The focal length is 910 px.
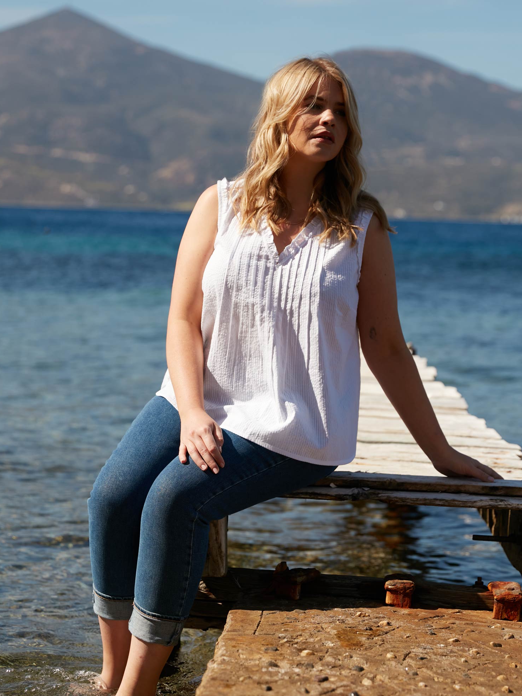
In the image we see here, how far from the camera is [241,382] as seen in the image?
2.99m

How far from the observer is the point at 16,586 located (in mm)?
4835

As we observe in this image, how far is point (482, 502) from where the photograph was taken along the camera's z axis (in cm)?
326

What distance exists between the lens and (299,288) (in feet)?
9.74

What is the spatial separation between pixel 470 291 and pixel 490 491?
2588 cm

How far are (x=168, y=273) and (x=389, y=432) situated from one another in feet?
93.7

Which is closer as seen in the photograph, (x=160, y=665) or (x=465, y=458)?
(x=160, y=665)

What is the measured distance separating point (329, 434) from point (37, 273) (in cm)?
2843

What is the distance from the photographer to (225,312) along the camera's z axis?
3007 mm

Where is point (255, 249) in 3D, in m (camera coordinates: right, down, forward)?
(-0.02, -0.33, 3.02)

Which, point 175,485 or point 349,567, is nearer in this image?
point 175,485

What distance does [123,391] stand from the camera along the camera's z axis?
1072 centimetres

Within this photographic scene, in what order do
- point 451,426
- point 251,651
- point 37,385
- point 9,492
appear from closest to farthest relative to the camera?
point 251,651 < point 451,426 < point 9,492 < point 37,385

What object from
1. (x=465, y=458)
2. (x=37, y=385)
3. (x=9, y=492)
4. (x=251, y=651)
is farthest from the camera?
(x=37, y=385)

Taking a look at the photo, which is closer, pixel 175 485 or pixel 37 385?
pixel 175 485

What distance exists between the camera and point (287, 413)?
9.46 ft

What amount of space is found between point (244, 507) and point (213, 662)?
1.90ft

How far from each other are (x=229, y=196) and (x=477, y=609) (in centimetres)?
165

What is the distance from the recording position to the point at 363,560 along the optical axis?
5.67 metres

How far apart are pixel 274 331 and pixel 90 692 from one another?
1.50 metres

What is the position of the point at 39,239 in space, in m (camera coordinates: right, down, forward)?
(-13.40, -6.55, 55.59)

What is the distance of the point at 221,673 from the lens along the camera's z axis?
7.82 ft

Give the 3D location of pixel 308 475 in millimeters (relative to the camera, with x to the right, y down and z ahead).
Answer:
(157, 423, 3018)
